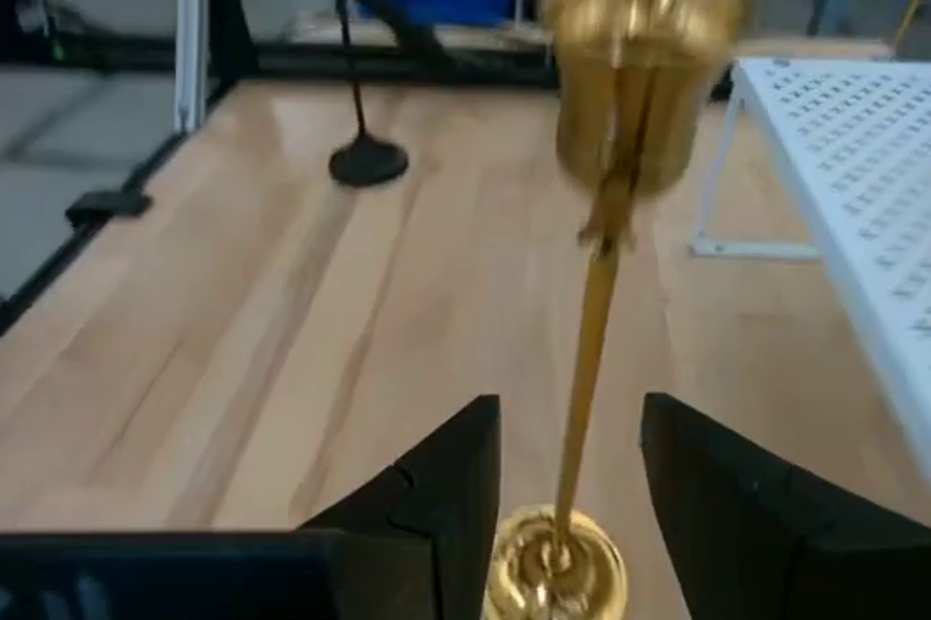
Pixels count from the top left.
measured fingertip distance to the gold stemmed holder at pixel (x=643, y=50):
2.5 in
